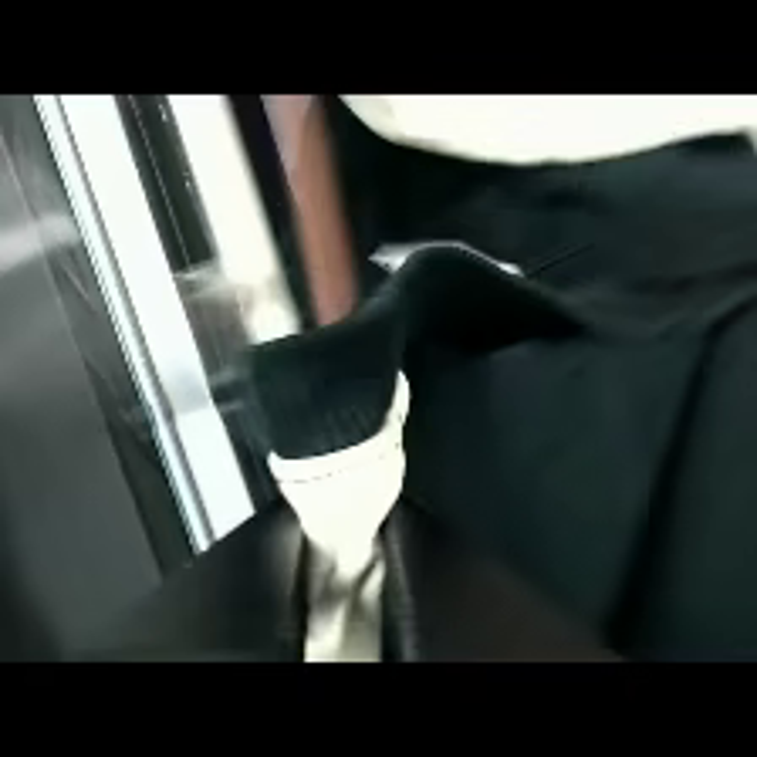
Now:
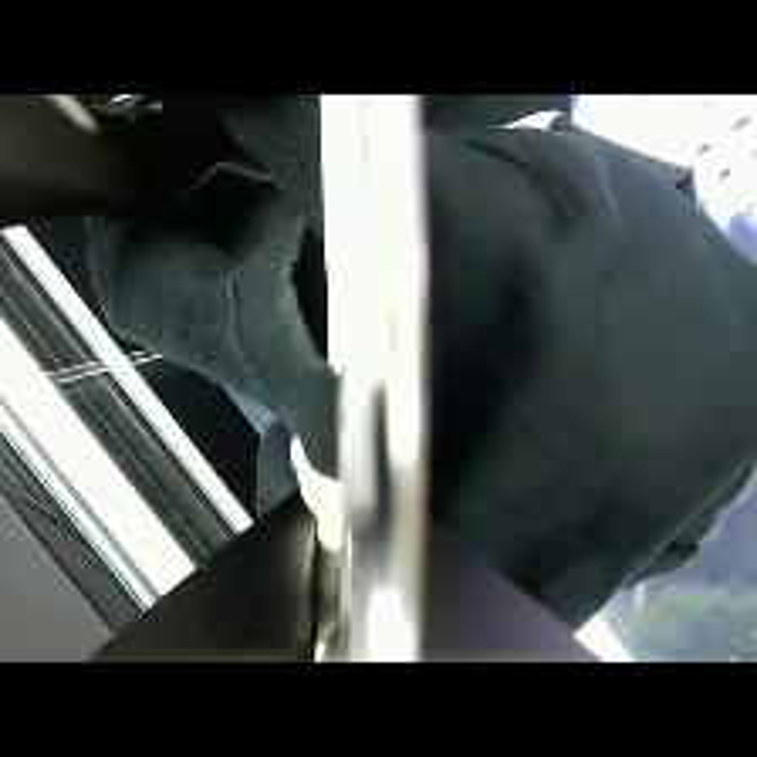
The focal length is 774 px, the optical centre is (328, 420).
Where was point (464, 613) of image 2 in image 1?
on the gripper
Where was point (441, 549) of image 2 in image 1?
on the gripper
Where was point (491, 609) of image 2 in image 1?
on the gripper
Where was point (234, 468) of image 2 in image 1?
hidden
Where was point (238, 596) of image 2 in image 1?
on the gripper
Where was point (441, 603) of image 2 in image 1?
on the gripper
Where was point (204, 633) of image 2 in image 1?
on the gripper
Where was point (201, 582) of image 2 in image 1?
on the gripper
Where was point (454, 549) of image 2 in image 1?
on the gripper
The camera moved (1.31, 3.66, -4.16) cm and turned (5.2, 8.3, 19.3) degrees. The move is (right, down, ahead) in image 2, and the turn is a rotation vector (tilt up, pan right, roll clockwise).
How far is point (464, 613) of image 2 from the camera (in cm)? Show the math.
Match in image 1: it moves with the camera, so can't triangulate
Estimated depth ≈ 10.2 cm
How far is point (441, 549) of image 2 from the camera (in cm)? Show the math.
Match in image 1: it moves with the camera, so can't triangulate
Estimated depth ≈ 12.3 cm
